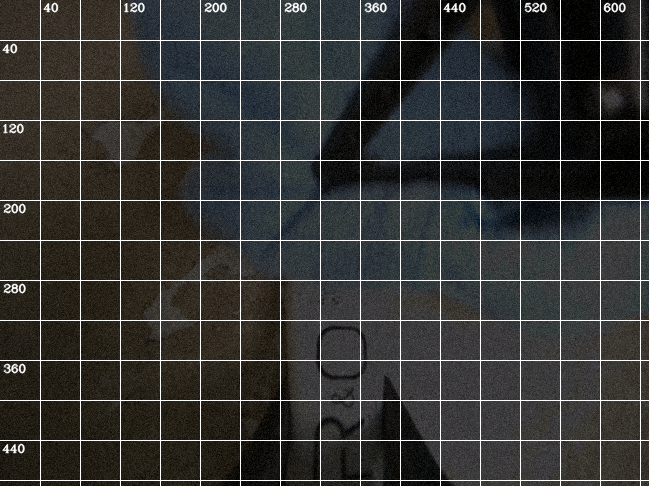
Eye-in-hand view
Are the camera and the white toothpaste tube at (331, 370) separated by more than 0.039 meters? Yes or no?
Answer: Yes.
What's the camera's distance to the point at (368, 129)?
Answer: The point at (368, 129) appears at a camera distance of 0.070 meters.
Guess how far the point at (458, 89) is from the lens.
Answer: From the lens, the point at (458, 89) is about 0.065 meters away.
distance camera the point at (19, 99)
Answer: In this image, the depth of the point at (19, 99) is roughly 0.122 meters.
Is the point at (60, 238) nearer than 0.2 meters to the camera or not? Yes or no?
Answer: Yes.
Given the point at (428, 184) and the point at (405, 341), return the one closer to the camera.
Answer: Between the point at (428, 184) and the point at (405, 341), the lens is nearest to the point at (428, 184).
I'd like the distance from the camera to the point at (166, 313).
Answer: The estimated depth of the point at (166, 313) from the camera is 0.106 meters.
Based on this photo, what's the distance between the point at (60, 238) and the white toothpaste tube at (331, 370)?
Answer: As the crow flies, the point at (60, 238) to the white toothpaste tube at (331, 370) is 0.115 meters.
